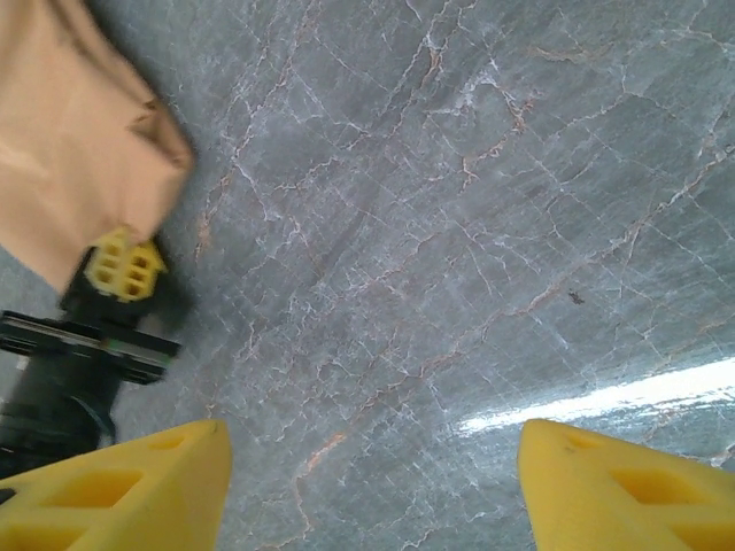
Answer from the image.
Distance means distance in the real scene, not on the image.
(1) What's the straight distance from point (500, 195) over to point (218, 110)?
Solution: Roughly 17.9 cm in a straight line.
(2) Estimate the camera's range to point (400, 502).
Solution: I'd say 29.0 cm.
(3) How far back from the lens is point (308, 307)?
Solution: Close to 28.1 cm.
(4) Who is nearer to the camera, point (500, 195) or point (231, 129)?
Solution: Point (500, 195) is closer.
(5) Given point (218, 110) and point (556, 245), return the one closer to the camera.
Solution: The nearer one is point (556, 245).
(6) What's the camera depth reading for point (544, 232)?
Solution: It's about 19.9 cm away.
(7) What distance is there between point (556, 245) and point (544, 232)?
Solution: It comes to 0.7 cm.
